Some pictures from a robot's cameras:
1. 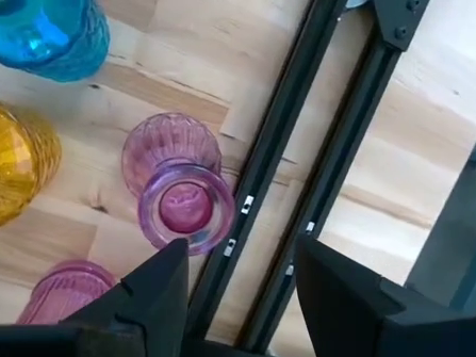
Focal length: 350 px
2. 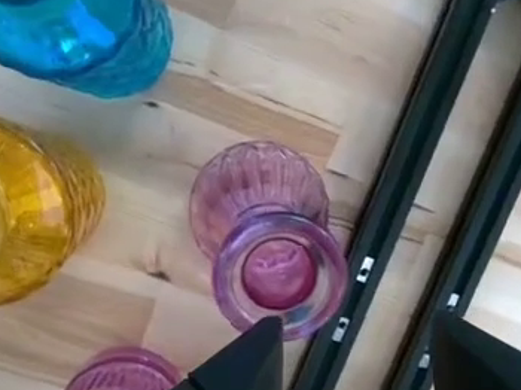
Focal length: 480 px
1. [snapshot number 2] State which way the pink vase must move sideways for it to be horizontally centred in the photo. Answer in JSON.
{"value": "right"}
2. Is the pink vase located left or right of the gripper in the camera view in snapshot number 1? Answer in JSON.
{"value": "left"}
